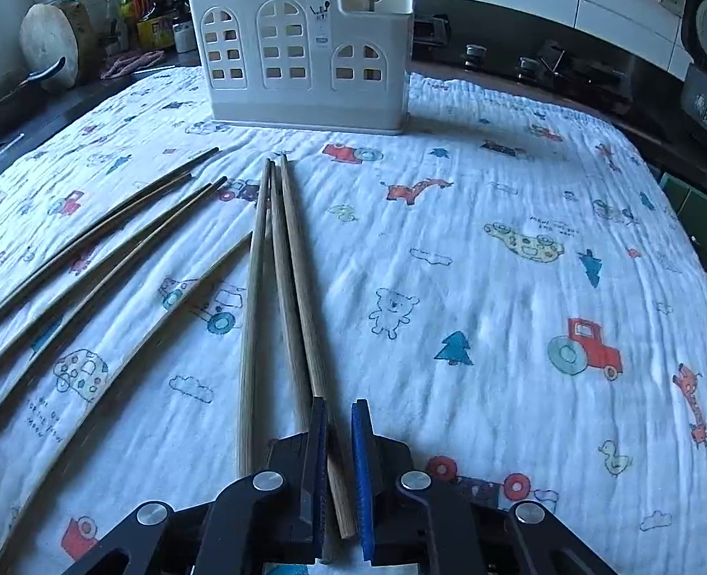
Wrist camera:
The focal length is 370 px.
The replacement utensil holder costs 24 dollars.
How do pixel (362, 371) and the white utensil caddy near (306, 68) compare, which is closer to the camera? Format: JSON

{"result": "pixel (362, 371)"}

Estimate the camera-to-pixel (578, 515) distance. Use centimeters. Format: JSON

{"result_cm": 10.3}

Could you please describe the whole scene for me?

A surface covered with a white cloth printed with cartoon vehicles, animals and trees holds several loose wooden chopsticks and a white plastic basket with openings in its side. Two dark gripper fingers reach in from the bottom edge. Behind the cloth are dark kitchen counters with a stove and various kitchen items.

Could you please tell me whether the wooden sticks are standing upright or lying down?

Lying down

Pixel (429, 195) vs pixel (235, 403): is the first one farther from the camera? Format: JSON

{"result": true}

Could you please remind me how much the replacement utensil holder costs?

24 dollars

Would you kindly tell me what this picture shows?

It shows a robot gripper over a patterned cloth, with wooden chopsticks lying in front of a white plastic holder in a kitchen.

